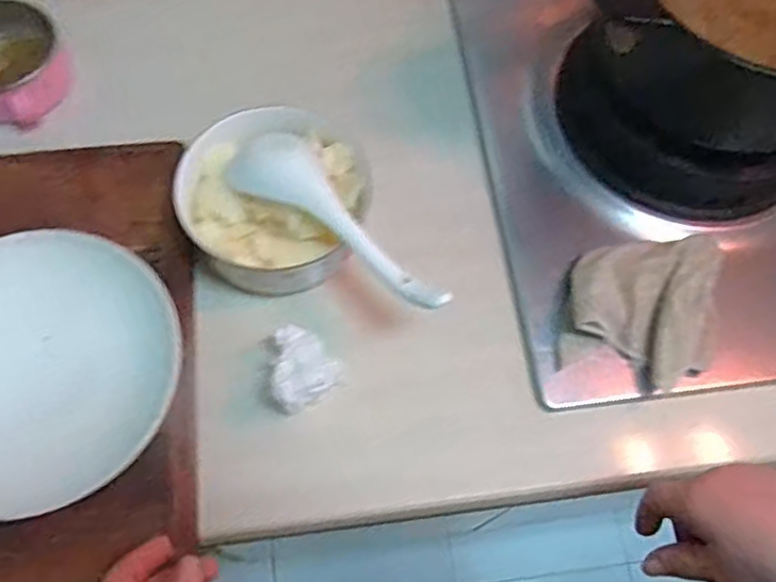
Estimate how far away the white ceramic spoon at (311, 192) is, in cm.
55.4
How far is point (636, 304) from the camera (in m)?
0.55
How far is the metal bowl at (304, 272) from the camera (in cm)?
58.7
